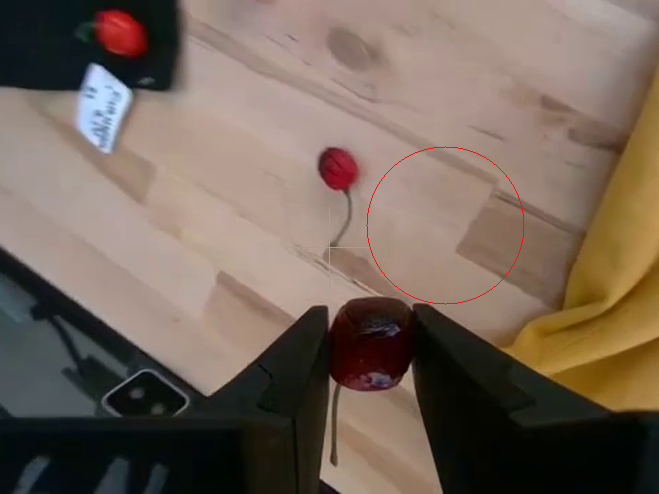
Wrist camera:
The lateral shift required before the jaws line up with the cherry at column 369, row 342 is 0.2 centimeters left.
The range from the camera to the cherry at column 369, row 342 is 9.6 centimeters.
